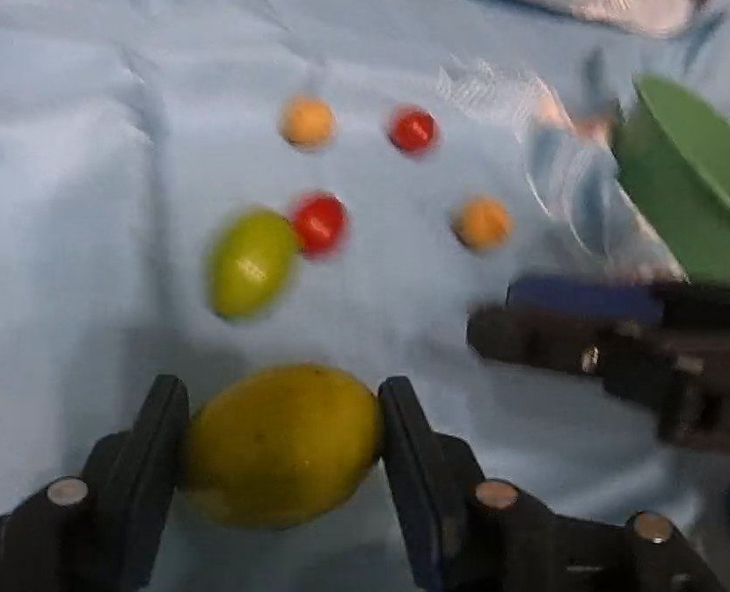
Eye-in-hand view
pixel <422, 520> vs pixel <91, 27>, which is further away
pixel <91, 27>
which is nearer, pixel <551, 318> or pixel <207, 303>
pixel <551, 318>
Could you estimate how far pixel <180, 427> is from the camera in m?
0.107
